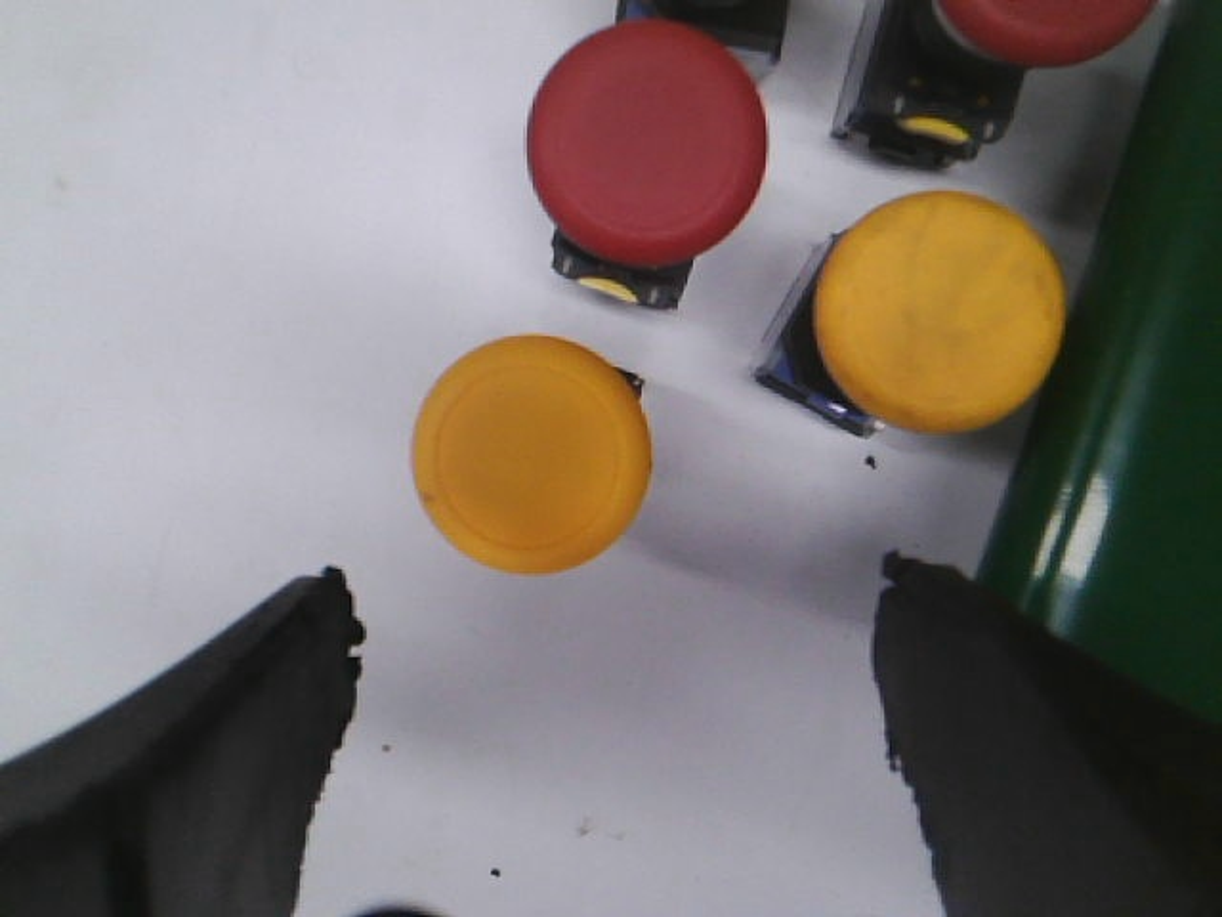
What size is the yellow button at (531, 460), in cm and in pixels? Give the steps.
Physical size ≈ 3.7 cm
Endpoints: (531, 337), (531, 572)
Apparent size = 572 - 337 = 235 px
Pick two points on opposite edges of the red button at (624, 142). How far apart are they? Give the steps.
Physical size ≈ 3.8 cm
Endpoints: (527, 142), (766, 142)
Apparent size = 766 - 527 = 239 px
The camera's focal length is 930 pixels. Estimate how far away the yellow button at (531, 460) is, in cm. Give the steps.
Distance = focal length × physical size / apparent size = 930 × 3.7 / 235 = 14.6 cm
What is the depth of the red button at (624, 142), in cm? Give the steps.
Distance = focal length × physical size / apparent size = 930 × 3.8 / 239 = 14.8 cm
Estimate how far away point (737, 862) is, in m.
0.23
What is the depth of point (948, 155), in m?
0.20
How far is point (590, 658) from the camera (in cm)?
22.5
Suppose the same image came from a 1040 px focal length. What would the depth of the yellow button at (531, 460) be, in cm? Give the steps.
Distance = focal length × physical size / apparent size = 1040 × 3.7 / 235 = 16.4 cm
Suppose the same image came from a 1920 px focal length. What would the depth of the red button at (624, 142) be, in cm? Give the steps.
Distance = focal length × physical size / apparent size = 1920 × 3.8 / 239 = 30.5 cm
